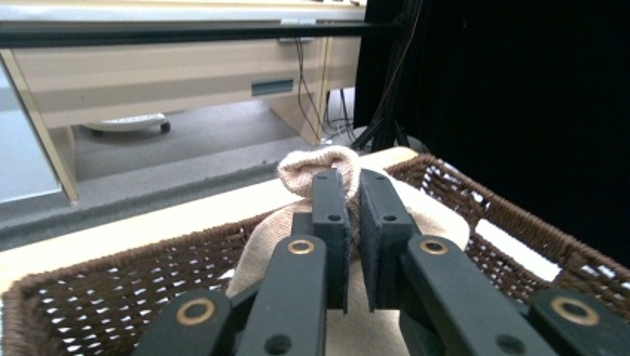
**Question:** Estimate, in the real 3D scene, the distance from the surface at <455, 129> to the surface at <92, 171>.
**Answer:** approx. 1.68 metres

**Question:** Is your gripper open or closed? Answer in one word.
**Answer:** Closed

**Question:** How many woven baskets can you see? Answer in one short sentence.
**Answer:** I can see one woven basket.

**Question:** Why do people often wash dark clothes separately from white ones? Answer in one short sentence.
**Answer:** Dye from dark clothes can run and stain the white ones.

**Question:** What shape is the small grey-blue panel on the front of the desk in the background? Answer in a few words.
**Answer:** A horizontal rectangle.

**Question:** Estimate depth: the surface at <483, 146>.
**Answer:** approx. 1.36 metres

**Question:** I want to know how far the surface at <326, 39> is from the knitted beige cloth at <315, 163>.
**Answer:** approx. 1.54 metres

